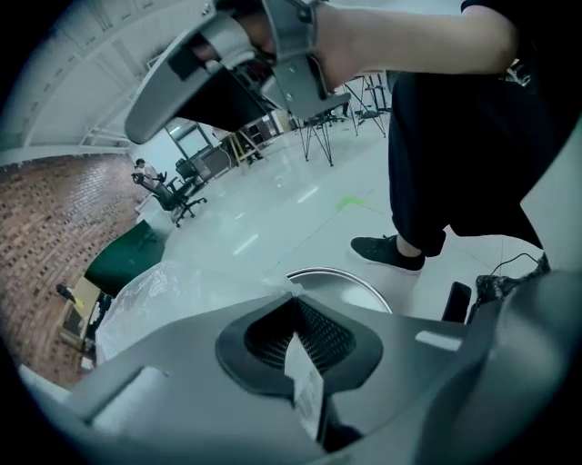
<question>What's the spatial distance between the black shoe at (388,253) and the surface at (376,155)? Reply in plain English.</question>
<answer>They're about 103 cm apart.</answer>
<question>What's the spatial distance between the surface at (409,277) and the surface at (185,232)? Reply in plain English.</question>
<answer>They're about 220 cm apart.</answer>
<question>What's the spatial distance between the surface at (218,133) and the surface at (181,261)? Reply in plain English.</question>
<answer>They're about 183 cm apart.</answer>
<question>What's the spatial distance between the surface at (258,202) and the surface at (366,279)? Reply in plain English.</question>
<answer>They're about 105 cm apart.</answer>
